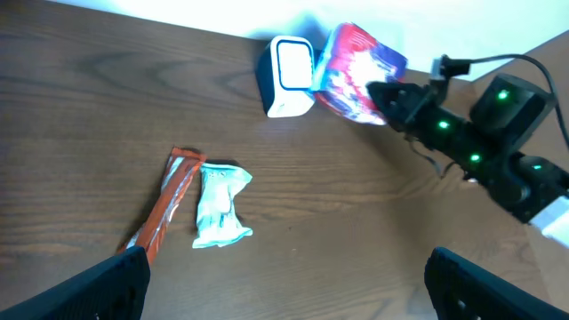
(1) How far should you strafe to line up with the bar wrapper located at 358,61?
Solution: right by 11.0 cm
(2) Along the approach vector, what's the offset from the TCP to the bar wrapper located at 358,61?
Solution: approx. 39.3 cm
(3) What vertical jog, in the gripper's frame, puts the fingertips in line with the bar wrapper located at 358,61?
Solution: up by 1.4 cm
